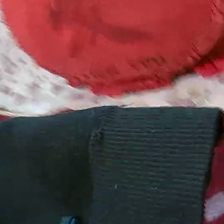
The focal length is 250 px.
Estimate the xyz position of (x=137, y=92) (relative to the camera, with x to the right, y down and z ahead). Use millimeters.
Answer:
(35, -28, 344)

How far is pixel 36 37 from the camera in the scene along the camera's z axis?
349mm

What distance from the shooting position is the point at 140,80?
0.333m

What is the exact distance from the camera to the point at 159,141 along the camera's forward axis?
107 millimetres

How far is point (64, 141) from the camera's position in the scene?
0.435 feet

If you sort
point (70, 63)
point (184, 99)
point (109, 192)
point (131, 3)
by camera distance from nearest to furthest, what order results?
point (109, 192) → point (131, 3) → point (184, 99) → point (70, 63)

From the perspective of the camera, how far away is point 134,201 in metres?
0.100

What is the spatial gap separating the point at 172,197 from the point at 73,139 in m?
0.061

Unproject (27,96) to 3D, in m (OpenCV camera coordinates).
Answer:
(-0.199, -0.041, 0.563)

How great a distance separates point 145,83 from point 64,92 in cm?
21.8

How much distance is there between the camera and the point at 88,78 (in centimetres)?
37.3

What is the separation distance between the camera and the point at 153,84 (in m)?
0.330

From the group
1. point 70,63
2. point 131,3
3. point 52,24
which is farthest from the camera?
point 70,63

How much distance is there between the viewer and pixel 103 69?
1.094ft

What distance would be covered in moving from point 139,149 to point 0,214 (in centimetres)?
11.8

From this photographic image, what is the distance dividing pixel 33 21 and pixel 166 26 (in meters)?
0.188

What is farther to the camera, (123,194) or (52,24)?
(52,24)

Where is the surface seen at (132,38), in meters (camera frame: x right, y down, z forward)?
(0.024, -0.087, 0.281)

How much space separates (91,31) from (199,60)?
0.447 feet

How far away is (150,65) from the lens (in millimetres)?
304

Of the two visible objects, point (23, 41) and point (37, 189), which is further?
point (23, 41)

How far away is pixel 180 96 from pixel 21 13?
25.5 centimetres

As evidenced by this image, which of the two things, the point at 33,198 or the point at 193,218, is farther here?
the point at 33,198
